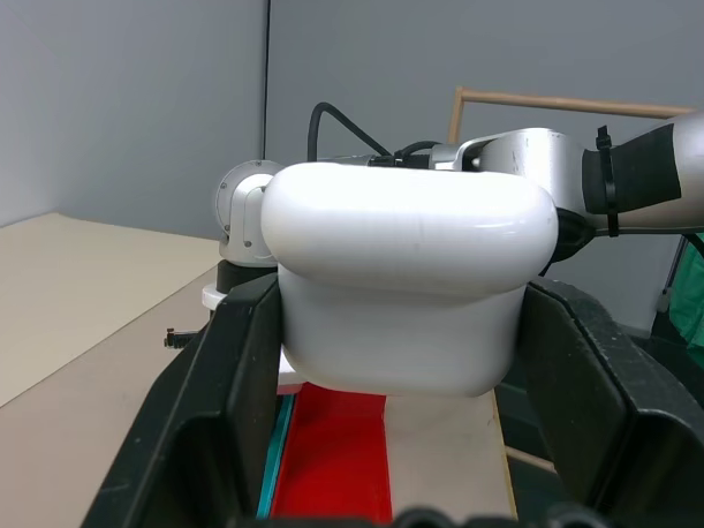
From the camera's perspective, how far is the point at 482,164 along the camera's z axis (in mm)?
268

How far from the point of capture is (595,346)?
6.7 cm

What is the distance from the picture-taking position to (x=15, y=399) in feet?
1.114

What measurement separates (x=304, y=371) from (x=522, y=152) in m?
0.207

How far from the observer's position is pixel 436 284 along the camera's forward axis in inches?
3.15

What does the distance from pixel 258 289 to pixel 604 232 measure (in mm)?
256

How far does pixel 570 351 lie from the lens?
0.234 ft

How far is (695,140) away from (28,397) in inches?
18.72

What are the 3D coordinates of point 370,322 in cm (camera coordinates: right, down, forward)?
(0.4, 1.2, 9.1)

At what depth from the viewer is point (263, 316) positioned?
0.272ft

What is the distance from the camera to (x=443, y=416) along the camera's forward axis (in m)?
0.358

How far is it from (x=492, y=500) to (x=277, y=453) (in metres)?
0.141

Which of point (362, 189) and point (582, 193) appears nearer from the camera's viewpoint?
point (362, 189)

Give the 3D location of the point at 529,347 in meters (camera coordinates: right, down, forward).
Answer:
(0.035, 0.016, 0.089)

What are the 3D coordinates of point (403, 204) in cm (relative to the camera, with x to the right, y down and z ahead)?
(0.9, -1.0, 7.8)

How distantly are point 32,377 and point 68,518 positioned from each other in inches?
6.27

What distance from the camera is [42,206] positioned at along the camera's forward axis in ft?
2.521

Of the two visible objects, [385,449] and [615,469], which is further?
[385,449]

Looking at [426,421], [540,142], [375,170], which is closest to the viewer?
[375,170]

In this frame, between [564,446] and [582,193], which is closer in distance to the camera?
[564,446]

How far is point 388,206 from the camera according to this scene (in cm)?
7.8

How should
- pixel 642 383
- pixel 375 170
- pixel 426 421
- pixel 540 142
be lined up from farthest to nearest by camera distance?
pixel 426 421, pixel 540 142, pixel 375 170, pixel 642 383

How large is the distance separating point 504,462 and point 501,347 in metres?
0.269
